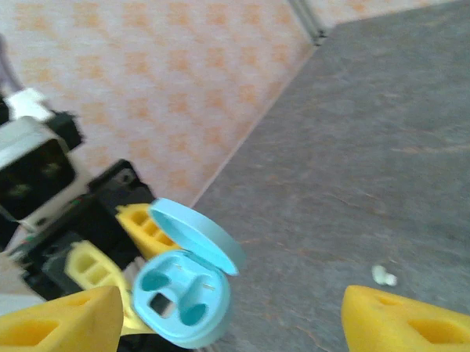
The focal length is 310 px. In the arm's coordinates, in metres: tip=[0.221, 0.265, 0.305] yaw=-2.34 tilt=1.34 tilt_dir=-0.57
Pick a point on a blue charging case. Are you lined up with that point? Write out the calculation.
Blue charging case: at (182, 295)
Where the gripper would land if lowered vertically: below the image
Gap right in the image ≈ -0.050 m
Gap up in the image ≈ 0.026 m
Image right, in the arm's axes = (cos(yaw), sin(yaw)) = (cos(-2.34), sin(-2.34)) = (-0.696, -0.718)
Image up, in the arm's axes = (-sin(yaw), cos(yaw)) = (0.718, -0.696)
Move = gap right × image right + gap up × image up = -0.050 × (-0.696, -0.718) + 0.026 × (0.718, -0.696) = (0.053, 0.018) m
New position = tip + move = (0.221, 0.265) + (0.053, 0.018) = (0.274, 0.283) m
Length of the move = √(0.053² + 0.018²) = 0.056 m
Lined up (within 0.02 m)? 0.056 ≥ 0.02, so no
